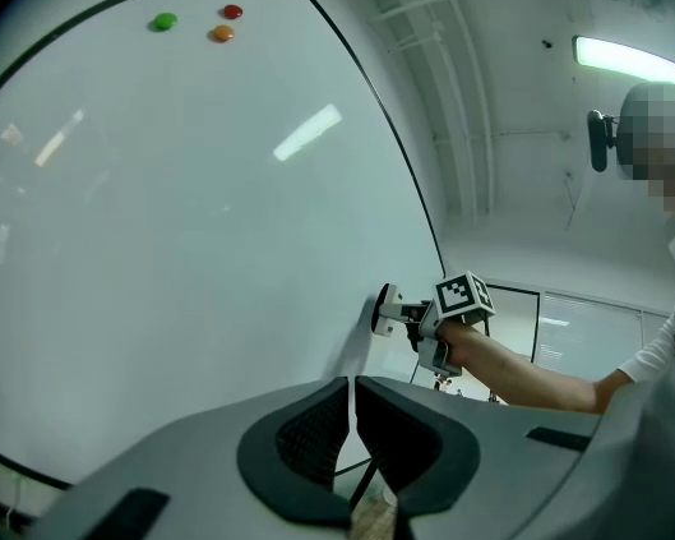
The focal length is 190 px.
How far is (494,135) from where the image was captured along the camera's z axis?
1395mm

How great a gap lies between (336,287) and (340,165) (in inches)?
8.60

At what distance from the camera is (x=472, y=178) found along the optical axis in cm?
166.3

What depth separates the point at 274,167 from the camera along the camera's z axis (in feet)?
0.784

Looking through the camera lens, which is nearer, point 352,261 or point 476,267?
point 352,261

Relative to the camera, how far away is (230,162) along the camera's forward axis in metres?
0.198

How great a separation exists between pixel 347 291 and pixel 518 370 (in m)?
0.314

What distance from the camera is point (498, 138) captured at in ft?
4.560

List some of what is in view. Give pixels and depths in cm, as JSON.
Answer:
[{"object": "eraser", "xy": [388, 310], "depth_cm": 35.6}]

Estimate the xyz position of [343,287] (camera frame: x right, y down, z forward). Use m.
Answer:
(0.012, 0.033, 0.354)

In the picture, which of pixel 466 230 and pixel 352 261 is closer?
pixel 352 261

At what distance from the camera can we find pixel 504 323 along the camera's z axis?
1518mm

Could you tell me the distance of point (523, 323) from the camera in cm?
138.2

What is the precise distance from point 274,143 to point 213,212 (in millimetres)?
126

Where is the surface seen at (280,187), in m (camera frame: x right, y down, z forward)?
(-0.078, -0.113, 0.248)

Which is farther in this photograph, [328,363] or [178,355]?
[328,363]

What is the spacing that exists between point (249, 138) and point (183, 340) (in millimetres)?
249

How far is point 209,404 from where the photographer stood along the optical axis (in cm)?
18.7
